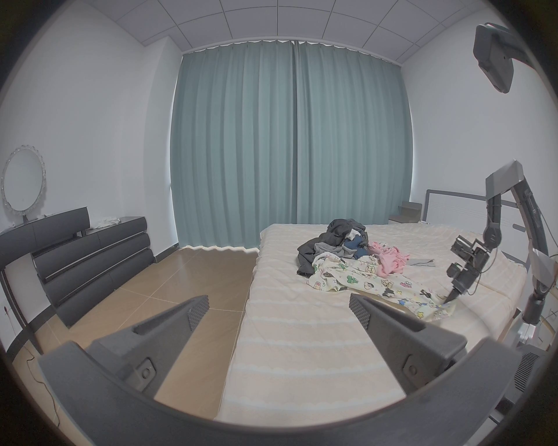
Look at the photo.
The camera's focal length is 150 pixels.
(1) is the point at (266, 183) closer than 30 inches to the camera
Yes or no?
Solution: no
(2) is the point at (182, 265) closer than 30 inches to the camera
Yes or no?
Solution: no
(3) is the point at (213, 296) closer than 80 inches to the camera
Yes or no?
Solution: yes
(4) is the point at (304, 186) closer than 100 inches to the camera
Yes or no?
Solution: yes
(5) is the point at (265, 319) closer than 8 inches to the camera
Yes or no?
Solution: no
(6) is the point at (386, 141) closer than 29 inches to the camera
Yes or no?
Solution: no
